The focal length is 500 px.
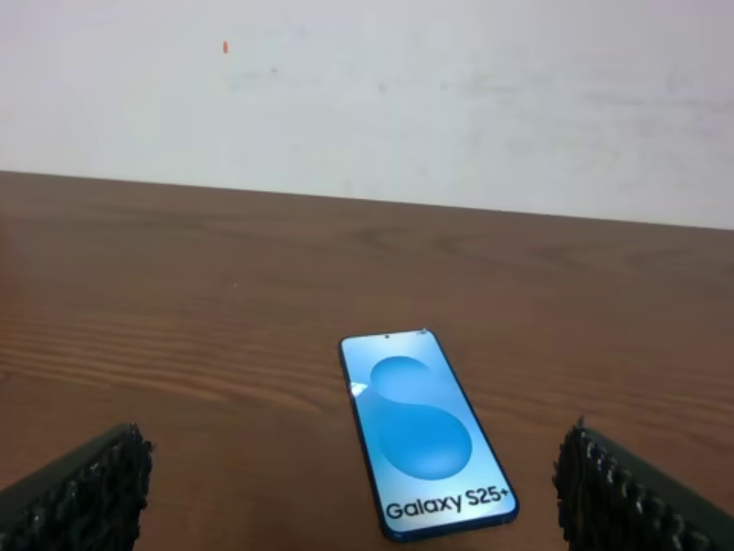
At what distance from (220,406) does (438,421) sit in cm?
14.0

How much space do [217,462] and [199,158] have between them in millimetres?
434

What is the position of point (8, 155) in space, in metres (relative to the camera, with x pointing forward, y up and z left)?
(0.632, 0.156, 0.467)

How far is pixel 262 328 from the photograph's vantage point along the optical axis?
1.290 ft

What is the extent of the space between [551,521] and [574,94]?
1.474ft

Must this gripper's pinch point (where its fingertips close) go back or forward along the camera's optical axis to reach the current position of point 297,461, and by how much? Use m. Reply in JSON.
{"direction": "forward", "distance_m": 0.194}

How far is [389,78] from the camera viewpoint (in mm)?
550

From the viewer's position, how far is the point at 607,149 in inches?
22.50

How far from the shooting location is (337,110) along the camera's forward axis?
572mm

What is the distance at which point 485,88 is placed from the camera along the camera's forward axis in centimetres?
54.8

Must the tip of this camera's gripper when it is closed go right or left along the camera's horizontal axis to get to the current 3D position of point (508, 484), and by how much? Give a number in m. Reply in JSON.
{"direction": "right", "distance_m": 0.081}

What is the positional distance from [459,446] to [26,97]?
639 mm

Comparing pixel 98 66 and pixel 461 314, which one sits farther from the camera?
pixel 98 66

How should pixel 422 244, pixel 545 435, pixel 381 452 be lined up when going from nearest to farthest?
pixel 381 452 < pixel 545 435 < pixel 422 244

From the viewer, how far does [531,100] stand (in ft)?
1.81

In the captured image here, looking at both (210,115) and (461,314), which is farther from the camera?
(210,115)

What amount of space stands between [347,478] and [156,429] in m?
0.12

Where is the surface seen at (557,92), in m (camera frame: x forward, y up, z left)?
(0.544, 0.200, -0.208)

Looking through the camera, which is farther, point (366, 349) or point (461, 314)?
point (461, 314)

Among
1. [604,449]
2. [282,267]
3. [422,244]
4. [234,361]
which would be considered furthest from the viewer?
[422,244]

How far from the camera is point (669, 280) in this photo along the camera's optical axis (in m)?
0.49

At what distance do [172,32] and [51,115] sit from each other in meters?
0.20

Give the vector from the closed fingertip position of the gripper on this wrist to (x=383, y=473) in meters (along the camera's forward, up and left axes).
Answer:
(0.180, -0.076, -0.011)

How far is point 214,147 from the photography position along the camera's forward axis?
1.990 feet

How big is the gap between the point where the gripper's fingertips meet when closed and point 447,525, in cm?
18.9

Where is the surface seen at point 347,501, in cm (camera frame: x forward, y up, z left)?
(26.9, -12.3, 1.1)

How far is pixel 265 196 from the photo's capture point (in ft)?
2.02
